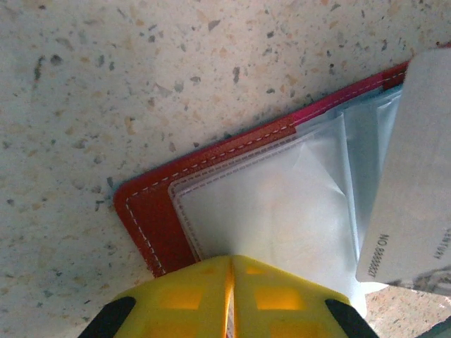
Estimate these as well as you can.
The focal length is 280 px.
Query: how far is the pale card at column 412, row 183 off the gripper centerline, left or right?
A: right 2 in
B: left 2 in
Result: A
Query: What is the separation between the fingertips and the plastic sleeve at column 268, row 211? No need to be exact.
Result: 1 in
